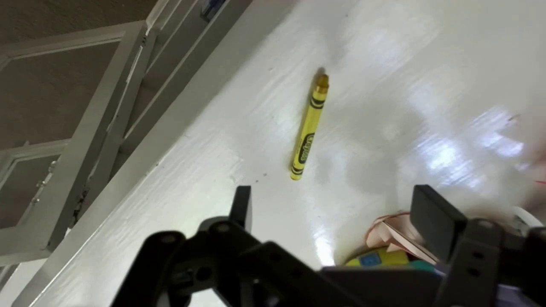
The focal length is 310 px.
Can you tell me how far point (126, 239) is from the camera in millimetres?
280

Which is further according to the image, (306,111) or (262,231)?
(262,231)

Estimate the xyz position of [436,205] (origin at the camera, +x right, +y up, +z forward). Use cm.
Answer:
(7.1, -2.2, 13.8)

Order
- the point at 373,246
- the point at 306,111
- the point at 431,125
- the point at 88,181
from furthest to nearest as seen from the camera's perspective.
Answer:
the point at 88,181, the point at 373,246, the point at 431,125, the point at 306,111

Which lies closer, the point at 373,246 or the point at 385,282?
the point at 385,282

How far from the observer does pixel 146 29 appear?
3.530 feet

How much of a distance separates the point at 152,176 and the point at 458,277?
201mm

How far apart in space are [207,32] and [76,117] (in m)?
1.110

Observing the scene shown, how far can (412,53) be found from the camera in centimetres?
18.5

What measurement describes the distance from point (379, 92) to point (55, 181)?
590mm

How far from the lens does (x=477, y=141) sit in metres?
0.259

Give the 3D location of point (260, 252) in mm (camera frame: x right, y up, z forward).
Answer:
(-4, -29, 94)

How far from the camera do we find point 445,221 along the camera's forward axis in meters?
0.130

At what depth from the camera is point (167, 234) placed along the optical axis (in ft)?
0.359

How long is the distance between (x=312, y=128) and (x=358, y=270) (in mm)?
125

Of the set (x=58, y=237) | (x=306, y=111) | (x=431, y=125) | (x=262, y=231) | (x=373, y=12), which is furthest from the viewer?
(x=58, y=237)

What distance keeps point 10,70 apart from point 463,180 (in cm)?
130.3

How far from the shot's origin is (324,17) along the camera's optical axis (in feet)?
0.526

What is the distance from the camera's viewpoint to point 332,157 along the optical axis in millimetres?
244

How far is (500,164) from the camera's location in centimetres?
28.9

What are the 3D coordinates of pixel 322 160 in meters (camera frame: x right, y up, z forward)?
(0.037, -0.003, 0.243)

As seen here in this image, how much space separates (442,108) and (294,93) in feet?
0.366

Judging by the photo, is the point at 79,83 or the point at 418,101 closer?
the point at 418,101
